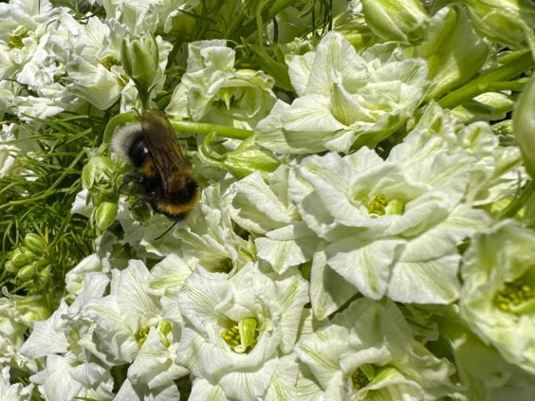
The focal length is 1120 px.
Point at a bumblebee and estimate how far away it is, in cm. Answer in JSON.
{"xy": [158, 165], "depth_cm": 21.8}
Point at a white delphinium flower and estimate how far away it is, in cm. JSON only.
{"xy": [396, 214], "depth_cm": 18.8}
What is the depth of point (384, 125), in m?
0.194
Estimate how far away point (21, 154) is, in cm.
27.4
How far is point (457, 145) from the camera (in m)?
0.186
